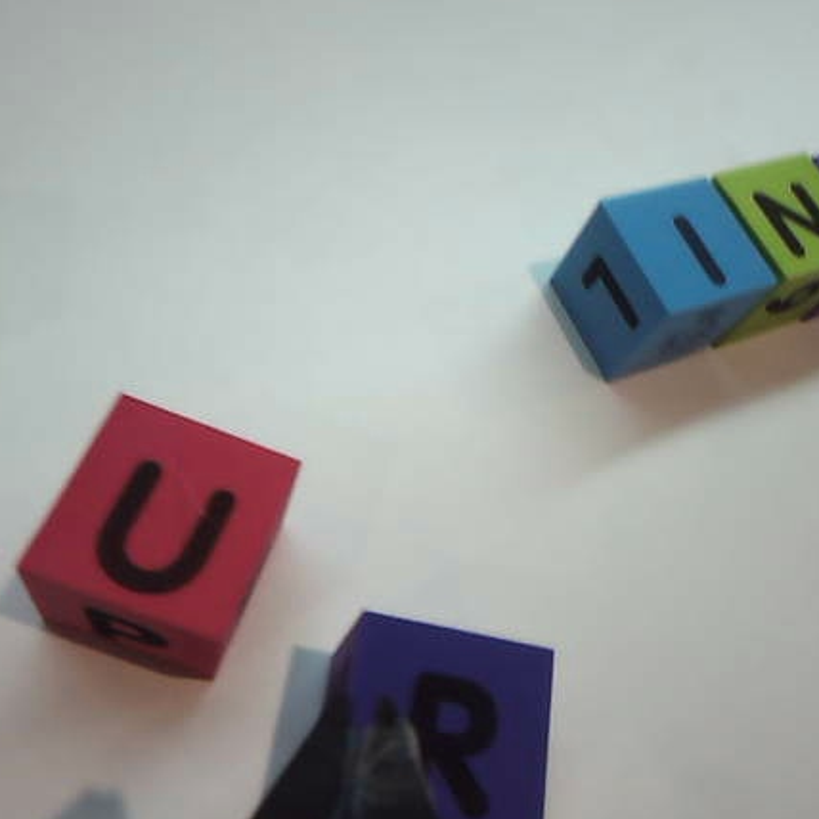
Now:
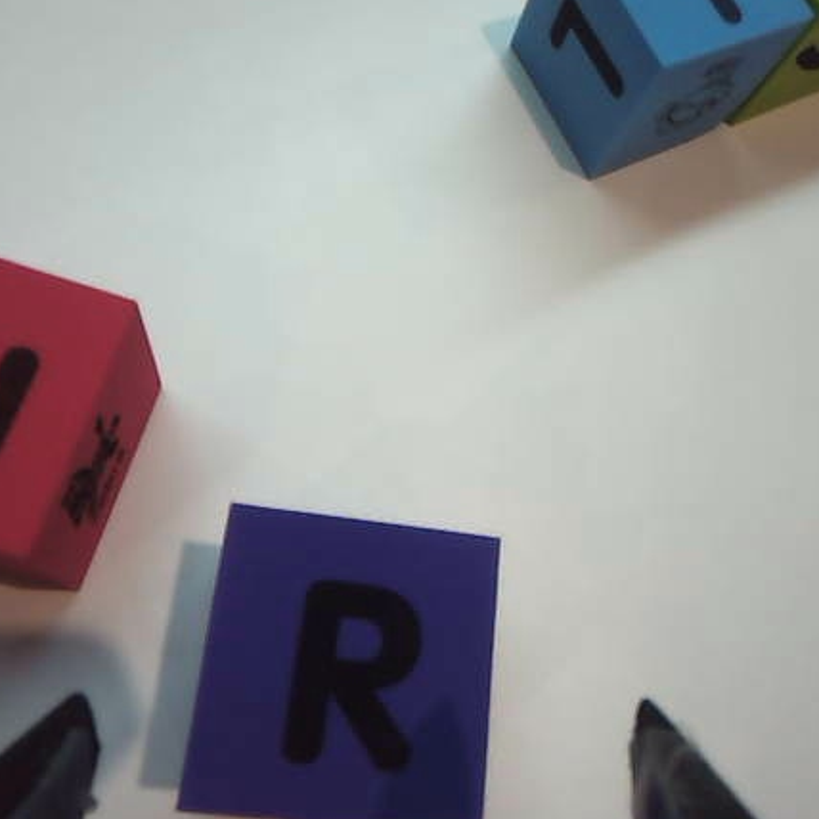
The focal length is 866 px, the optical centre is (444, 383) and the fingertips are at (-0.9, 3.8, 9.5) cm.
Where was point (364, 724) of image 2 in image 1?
[456, 782]
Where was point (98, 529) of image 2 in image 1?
[234, 632]
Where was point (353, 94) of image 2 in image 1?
[430, 310]
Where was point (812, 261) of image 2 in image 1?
[780, 456]
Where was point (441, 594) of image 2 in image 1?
[511, 688]
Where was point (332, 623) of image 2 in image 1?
[433, 704]
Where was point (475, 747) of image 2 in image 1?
[536, 807]
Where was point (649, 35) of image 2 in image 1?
[659, 290]
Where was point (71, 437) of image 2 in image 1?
[256, 555]
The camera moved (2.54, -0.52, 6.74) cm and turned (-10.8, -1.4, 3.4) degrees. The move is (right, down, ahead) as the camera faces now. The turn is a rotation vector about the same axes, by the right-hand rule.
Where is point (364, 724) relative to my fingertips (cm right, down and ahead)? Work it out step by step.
Match in image 1: (456, 782)
Lens distortion: small
Without the rotation = (456, 782) rotated by (10.8, 1.4, -3.4) degrees = (493, 596)
Shift in x = 493 - 364 = 129 px
Pixels from centre = 493 - 444 = 49 px
Depth = (focal length * move right - pixels from centre * move ahead) / shift = (866 * 2.54 - 49 * 6.74) / 129 = (2199.64 - 330.26) / 129 = 1869.38 / 129 = 14.5 cm
Right of the camera = (x - centre x) * depth / focal length = (364 - 444) * 14.5 / 866 = -1.3 cm
Down from the camera = (y - centre y) * depth / focal length = (724 - 383) * 14.5 / 866 = 5.7 cm
Offset = (right, down, depth) - fingertips = (-1.3, 5.7, 14.5) - (-0.9, 3.8, 9.5) = (-0.4, 1.9, 5.0) cm
Between the fingers? no
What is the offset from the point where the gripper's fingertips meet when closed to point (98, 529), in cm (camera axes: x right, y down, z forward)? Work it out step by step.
Match in image 1: (234, 632)
Lens distortion: small
Without the rotation = (234, 632) rotated by (10.8, 1.4, -3.4) degrees = (273, 472)
Shift in x = 273 - 98 = 175 px
Pixels from centre = 273 - 444 = -171 px
Depth = (focal length * move right - pixels from centre * move ahead) / shift = (866 * 2.54 - (-171) * 6.74) / 175 = (2199.64 - (-1152.54)) / 175 = 3352.18 / 175 = 19.2 cm
Right of the camera = (x - centre x) * depth / focal length = (98 - 444) * 19.2 / 866 = -7.7 cm
Down from the camera = (y - centre y) * depth / focal length = (529 - 383) * 19.2 / 866 = 3.2 cm
Offset = (right, down, depth) - fingertips = (-7.7, 3.2, 19.2) - (-0.9, 3.8, 9.5) = (-6.8, -0.6, 9.7) cm
Between the fingers? no
